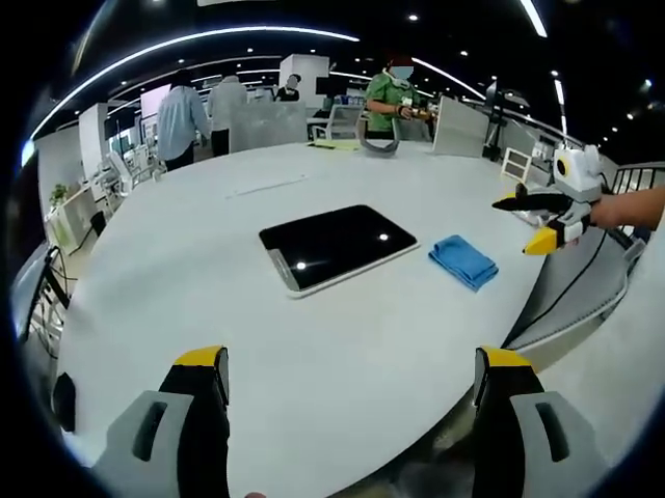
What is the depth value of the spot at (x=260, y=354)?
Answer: The camera is 195 millimetres from the spot at (x=260, y=354).
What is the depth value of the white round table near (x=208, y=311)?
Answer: The camera is 226 millimetres from the white round table near (x=208, y=311).
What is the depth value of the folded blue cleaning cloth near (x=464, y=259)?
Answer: The camera is 321 millimetres from the folded blue cleaning cloth near (x=464, y=259).
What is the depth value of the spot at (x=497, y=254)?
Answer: The camera is 359 millimetres from the spot at (x=497, y=254).
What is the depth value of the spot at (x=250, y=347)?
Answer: The camera is 200 millimetres from the spot at (x=250, y=347).
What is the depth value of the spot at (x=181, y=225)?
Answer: The camera is 376 millimetres from the spot at (x=181, y=225).
